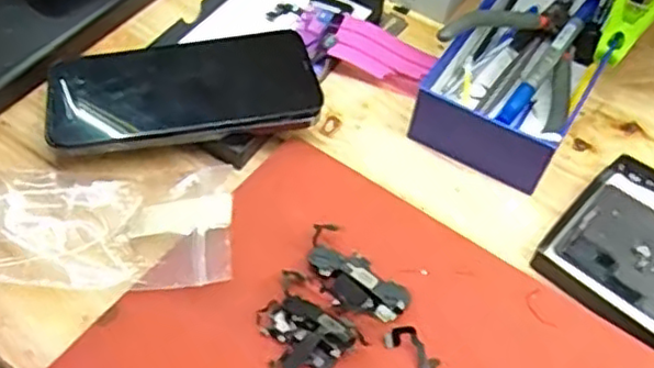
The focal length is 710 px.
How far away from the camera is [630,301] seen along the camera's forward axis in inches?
15.13

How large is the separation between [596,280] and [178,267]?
217mm

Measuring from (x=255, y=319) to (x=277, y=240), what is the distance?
1.71 inches

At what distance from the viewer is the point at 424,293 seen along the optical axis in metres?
0.369

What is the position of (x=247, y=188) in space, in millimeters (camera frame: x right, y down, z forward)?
(-45, 2, 398)

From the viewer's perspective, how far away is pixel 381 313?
1.157 ft

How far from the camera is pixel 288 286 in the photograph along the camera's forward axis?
1.177 ft

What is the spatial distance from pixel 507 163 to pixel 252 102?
0.151 m

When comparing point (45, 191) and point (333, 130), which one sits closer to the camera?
point (45, 191)

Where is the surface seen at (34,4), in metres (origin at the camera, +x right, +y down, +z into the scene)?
(-0.189, -0.116, 0.444)

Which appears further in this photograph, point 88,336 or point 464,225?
point 464,225

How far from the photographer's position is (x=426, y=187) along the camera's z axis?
0.420 metres

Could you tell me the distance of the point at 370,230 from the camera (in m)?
0.387

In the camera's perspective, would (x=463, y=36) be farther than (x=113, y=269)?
Yes

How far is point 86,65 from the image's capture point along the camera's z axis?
430 mm

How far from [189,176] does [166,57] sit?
0.276 feet

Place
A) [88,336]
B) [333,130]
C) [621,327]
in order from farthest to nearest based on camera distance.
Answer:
[333,130], [621,327], [88,336]

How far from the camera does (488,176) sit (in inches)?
17.01

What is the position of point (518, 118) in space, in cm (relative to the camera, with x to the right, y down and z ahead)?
(11.6, -4.1, 45.0)

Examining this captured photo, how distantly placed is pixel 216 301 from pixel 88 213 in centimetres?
9.1

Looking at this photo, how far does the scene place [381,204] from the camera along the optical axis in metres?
0.401

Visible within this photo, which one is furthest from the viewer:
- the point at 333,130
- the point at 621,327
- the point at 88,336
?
the point at 333,130

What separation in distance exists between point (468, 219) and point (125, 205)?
19.1cm
